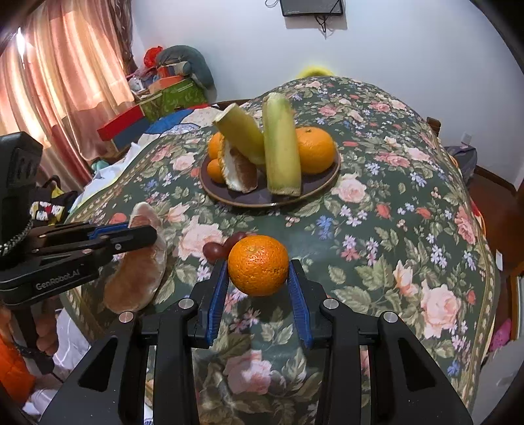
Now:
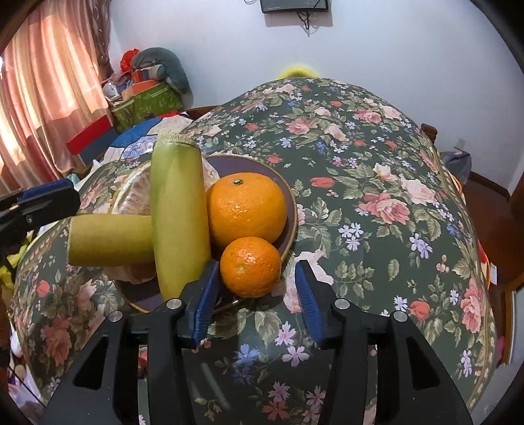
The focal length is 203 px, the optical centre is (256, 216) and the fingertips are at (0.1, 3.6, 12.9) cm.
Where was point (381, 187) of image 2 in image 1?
[390, 150]
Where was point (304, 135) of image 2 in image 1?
[332, 116]
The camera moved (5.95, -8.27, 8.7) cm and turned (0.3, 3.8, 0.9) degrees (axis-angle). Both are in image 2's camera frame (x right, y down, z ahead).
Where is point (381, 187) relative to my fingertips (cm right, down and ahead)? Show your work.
Match in image 1: (390, 150)
Lens distortion: too large to triangulate
Estimated depth: about 20.8 cm
Right of the camera: about 15.0 cm
Down from the camera: about -3.5 cm
Offset = (right, down, depth) - fingertips = (15.0, -3.5, 20.8) - (0.1, 3.6, 12.9) = (14.9, -7.1, 7.9) cm
Between the fingers? no
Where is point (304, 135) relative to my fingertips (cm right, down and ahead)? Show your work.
Match in image 1: (332, 116)
Lens distortion: too large to triangulate
Estimated depth: about 30.2 cm
Right of the camera: about 7.8 cm
Down from the camera: about -13.2 cm
Offset = (right, down, depth) - fingertips = (7.8, -13.2, 30.2) - (0.1, 3.6, 12.9) = (7.7, -16.8, 17.3) cm
Between the fingers? no
